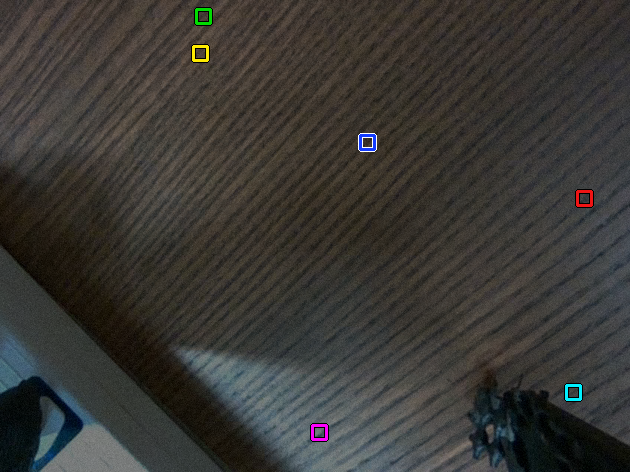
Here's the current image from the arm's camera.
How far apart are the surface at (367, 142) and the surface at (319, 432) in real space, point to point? About 6.6 cm, straight-line.
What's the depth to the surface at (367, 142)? Somewhere near 9.7 cm.
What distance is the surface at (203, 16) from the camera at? It's roughly 9.4 cm from the lens.
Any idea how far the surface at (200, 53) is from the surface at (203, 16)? Best guess: 0.7 cm.
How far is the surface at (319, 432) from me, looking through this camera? 11.2 cm, roughly.
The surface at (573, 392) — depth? The camera is 10.4 cm from the surface at (573, 392).
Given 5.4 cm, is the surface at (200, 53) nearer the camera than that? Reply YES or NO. NO
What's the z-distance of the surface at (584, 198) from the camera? Approximately 9.5 cm.
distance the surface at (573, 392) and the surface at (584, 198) Close to 4.0 cm.
